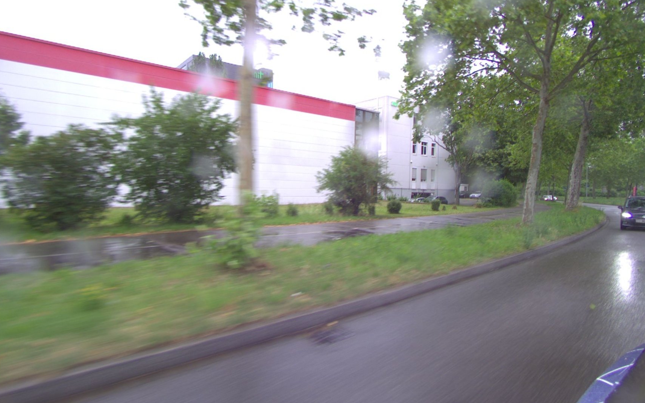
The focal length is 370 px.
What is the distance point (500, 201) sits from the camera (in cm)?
3870

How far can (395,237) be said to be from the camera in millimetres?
10739

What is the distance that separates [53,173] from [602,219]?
2632 centimetres

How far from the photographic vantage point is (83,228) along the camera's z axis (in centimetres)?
1219

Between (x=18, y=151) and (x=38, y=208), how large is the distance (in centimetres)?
158

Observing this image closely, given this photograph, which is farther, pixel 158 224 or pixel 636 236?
pixel 636 236

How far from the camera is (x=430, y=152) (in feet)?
188

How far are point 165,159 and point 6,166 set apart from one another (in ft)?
13.3

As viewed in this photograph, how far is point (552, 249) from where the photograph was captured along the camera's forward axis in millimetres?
11222

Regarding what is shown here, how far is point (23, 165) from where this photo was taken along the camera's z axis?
968cm

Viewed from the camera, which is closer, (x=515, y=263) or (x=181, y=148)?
(x=515, y=263)

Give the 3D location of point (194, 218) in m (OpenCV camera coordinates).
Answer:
(-4.54, 0.57, 13.06)

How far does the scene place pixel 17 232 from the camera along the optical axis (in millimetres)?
9323

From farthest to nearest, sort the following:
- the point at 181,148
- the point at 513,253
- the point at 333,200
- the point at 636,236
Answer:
the point at 333,200
the point at 636,236
the point at 181,148
the point at 513,253

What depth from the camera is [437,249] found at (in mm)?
9382

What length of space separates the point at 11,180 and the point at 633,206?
2528 centimetres

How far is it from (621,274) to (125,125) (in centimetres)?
1294

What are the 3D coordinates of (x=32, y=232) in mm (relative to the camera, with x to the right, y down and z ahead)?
(-7492, 776, 9411)

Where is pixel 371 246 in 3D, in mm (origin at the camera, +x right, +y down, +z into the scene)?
(1202, 1078, 9292)

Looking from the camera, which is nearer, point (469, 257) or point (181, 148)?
point (469, 257)

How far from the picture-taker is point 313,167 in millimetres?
32021

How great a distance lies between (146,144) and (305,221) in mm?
6512

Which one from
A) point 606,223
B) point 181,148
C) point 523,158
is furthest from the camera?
point 523,158
